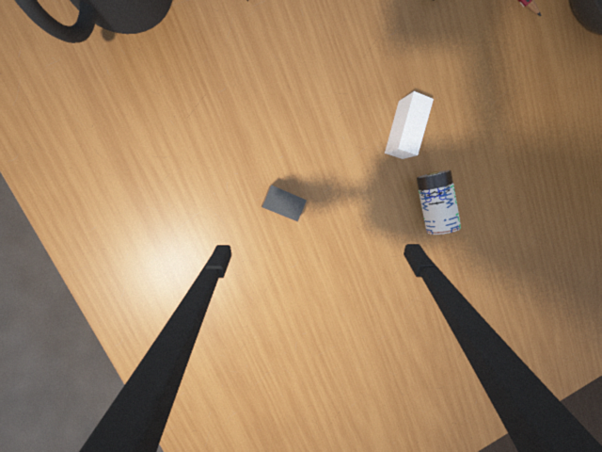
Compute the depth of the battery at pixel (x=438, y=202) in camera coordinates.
Depth: 26.6 centimeters.
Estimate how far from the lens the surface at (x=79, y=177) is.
Close to 22.9 centimeters.
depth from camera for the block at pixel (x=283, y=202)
Estimated at 24.4 centimeters.
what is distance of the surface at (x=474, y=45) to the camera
It's roughly 28.8 centimeters from the lens.
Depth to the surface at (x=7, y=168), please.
I'd say 21.9 centimeters.
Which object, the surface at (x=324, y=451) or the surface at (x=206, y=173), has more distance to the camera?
The surface at (x=324, y=451), by depth.
